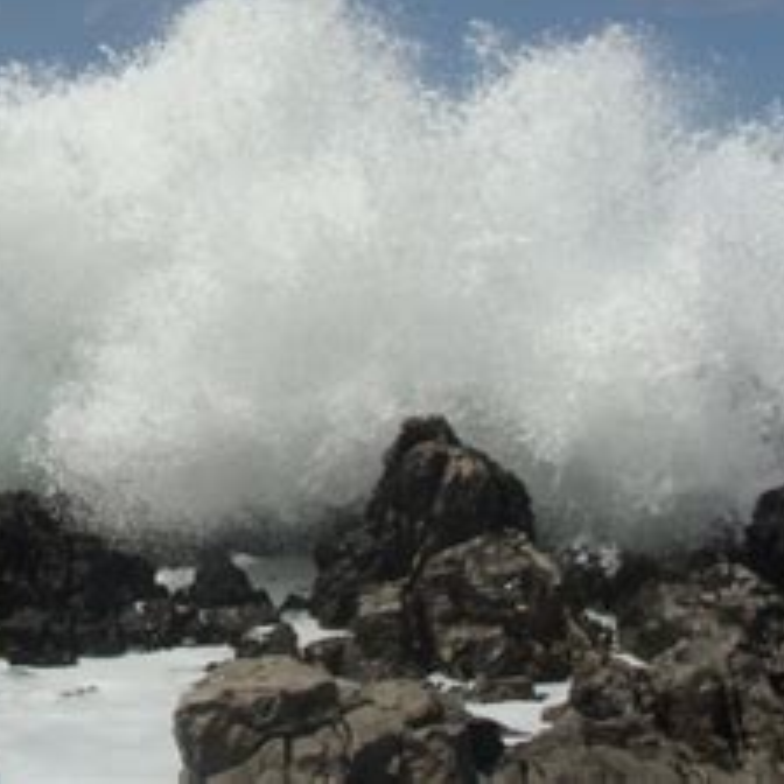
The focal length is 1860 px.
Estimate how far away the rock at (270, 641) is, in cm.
953.9
